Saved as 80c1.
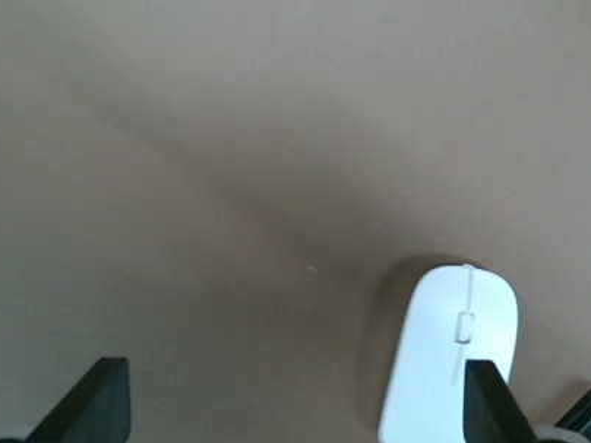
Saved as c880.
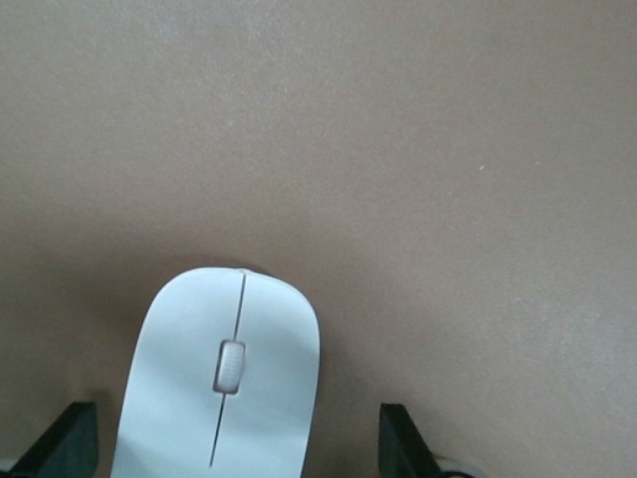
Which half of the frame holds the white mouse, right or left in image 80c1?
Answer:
Right
